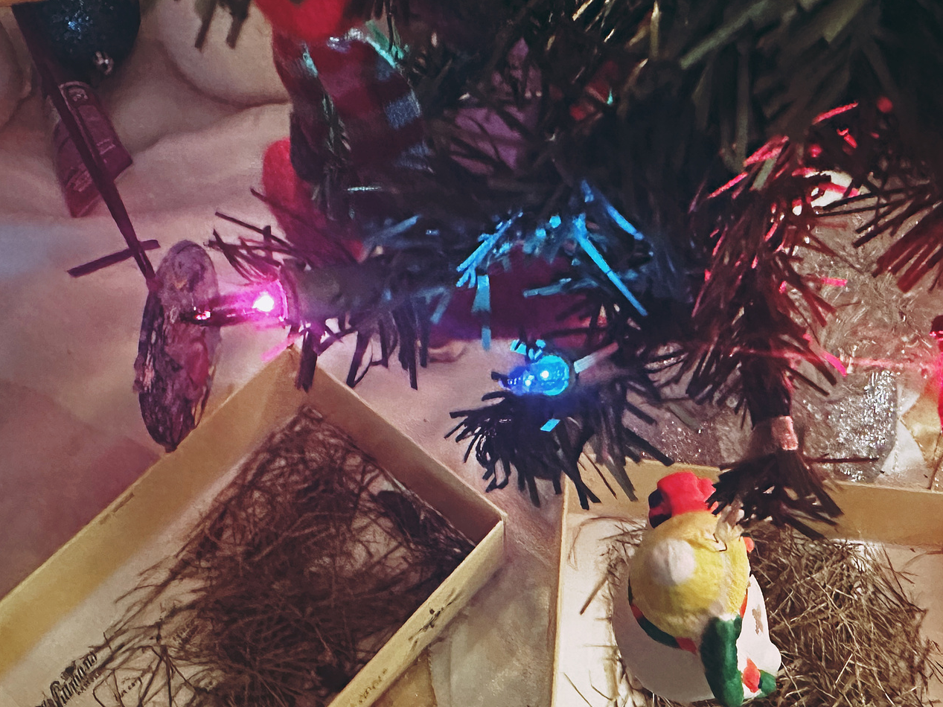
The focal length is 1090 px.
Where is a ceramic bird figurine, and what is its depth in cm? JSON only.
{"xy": [696, 602], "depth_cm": 36.5}
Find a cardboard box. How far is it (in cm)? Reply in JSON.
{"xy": [133, 545], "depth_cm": 46.6}
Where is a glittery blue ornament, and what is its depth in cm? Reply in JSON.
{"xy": [81, 8], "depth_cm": 53.2}
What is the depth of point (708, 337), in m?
0.32
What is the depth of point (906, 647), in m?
0.45
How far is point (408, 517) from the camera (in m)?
0.48
